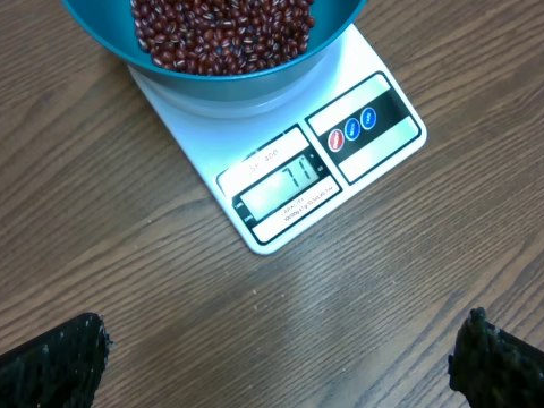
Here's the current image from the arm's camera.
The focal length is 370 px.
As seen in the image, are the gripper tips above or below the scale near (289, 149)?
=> Below
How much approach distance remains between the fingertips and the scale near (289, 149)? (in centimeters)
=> ~16.9 centimeters
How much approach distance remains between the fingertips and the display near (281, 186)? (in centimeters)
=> ~15.6 centimeters
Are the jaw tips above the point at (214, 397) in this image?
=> Yes
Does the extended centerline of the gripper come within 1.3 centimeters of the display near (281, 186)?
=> No
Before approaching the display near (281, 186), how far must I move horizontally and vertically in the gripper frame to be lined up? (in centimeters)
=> 0.3 centimeters to the left, 2.5 centimeters down
